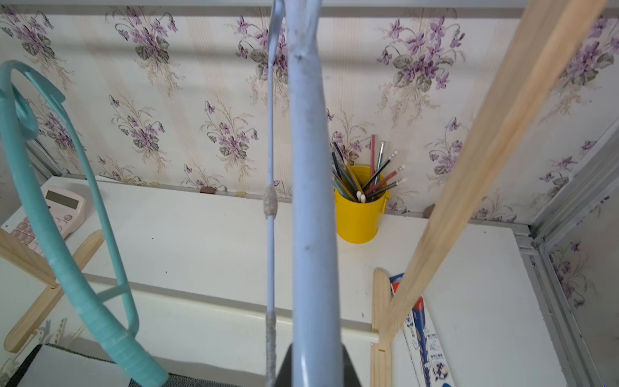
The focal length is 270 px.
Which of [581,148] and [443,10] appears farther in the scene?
[581,148]

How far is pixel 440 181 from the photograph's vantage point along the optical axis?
21.77 inches

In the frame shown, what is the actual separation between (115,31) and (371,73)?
0.435m

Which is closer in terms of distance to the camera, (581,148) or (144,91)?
(581,148)

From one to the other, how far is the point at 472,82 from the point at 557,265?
0.405m

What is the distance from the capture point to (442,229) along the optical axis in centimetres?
19.4

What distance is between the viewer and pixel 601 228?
1.503 feet

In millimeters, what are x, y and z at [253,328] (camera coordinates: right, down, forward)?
(-92, 210, 443)

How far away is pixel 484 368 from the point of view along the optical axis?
15.54 inches

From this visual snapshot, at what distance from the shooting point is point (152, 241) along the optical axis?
563mm

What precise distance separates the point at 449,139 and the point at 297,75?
493 millimetres

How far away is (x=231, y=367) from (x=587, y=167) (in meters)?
0.669

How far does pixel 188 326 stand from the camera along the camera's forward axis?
1.470 feet

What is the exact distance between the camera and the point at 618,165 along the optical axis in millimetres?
426

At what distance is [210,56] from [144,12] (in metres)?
0.111

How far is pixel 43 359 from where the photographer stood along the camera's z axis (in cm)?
39.8

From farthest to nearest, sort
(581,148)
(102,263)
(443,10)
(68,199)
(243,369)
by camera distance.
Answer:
(68,199) > (102,263) > (581,148) > (243,369) > (443,10)

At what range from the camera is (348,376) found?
73 mm

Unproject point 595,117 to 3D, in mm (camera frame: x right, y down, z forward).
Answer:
(443, -109, 417)

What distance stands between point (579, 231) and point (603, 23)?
33.8 cm

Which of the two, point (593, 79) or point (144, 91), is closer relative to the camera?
point (593, 79)

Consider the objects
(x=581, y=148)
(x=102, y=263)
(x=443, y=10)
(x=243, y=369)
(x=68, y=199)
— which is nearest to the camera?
(x=443, y=10)

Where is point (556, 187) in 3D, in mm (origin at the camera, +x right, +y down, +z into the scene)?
(472, -10, 513)
